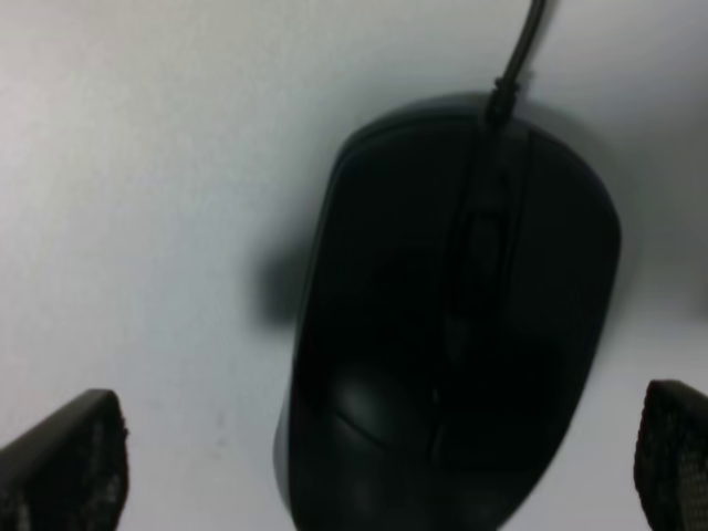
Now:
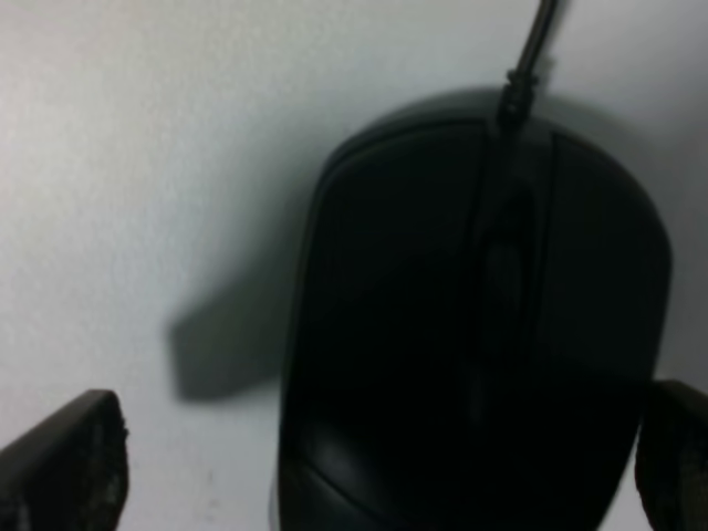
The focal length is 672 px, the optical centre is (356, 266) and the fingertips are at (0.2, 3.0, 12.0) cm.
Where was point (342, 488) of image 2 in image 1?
[347, 414]
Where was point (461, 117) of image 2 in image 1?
[459, 113]
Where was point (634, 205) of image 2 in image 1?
[593, 193]
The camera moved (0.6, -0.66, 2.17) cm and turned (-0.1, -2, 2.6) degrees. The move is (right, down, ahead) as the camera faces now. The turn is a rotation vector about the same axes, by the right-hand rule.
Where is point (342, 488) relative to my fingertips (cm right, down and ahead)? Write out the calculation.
Match in image 1: (347, 414)
Lens distortion: small
Corrected for the turn = (347, 414) rotated by (0.1, 2, -2.6) degrees = (377, 413)
Parallax in y = 413 - 488 = -75 px
Pixels from centre = 413 - 266 = 147 px
Depth = (focal length * move down - pixels from centre * move ahead) / parallax = (672 * (-0.66) - 147 * 2.17) / (-75) = (-443.52 - 318.99) / (-75) = -762.51 / (-75) = 10.2 cm
Right of the camera = (x - centre x) * depth / focal length = (342 - 356) * 10.2 / 672 = -0.2 cm
Down from the camera = (y - centre y) * depth / focal length = (488 - 266) * 10.2 / 672 = 3.4 cm
Offset = (right, down, depth) - fingertips = (-0.2, 3.4, 10.2) - (0.2, 3.0, 12.0) = (-0.4, 0.4, -1.8) cm
Between the fingers? yes
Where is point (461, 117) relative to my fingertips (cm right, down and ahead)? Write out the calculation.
Match in image 1: (459, 113)
Lens distortion: small
Corrected for the turn = (459, 113) rotated by (0.1, 2, -2.6) degrees = (476, 106)
Parallax in x = 476 - 461 = 15 px
Pixels from centre = 476 - 356 = 120 px
Depth = (focal length * move right - pixels from centre * move ahead) / parallax = (672 * 0.6 - 120 * 2.17) / 15 = (403.2 - 260.4) / 15 = 142.8 / 15 = 9.5 cm
Right of the camera = (x - centre x) * depth / focal length = (461 - 356) * 9.5 / 672 = 1.5 cm
Down from the camera = (y - centre y) * depth / focal length = (117 - 266) * 9.5 / 672 = -2.1 cm
Offset = (right, down, depth) - fingertips = (1.5, -2.1, 9.5) - (0.2, 3.0, 12.0) = (1.3, -5.1, -2.5) cm
Between the fingers? no
